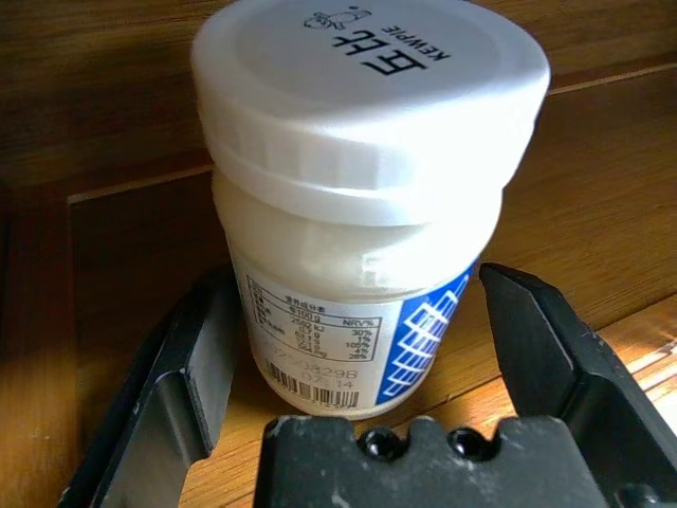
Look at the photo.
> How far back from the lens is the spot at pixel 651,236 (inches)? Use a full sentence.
Relative to the camera, the spot at pixel 651,236 sits at a depth of 6.4 inches.
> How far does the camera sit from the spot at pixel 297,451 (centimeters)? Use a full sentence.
The camera sees the spot at pixel 297,451 at a depth of 5.7 centimeters.
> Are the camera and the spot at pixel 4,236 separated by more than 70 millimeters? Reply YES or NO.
YES.
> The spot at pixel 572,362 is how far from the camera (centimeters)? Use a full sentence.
The distance between the lens and the spot at pixel 572,362 is 7.1 centimeters.
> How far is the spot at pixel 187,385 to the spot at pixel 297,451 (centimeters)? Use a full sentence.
The spot at pixel 187,385 and the spot at pixel 297,451 sit about 2.4 centimeters from each other.
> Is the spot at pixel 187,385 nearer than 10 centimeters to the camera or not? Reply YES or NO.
YES.
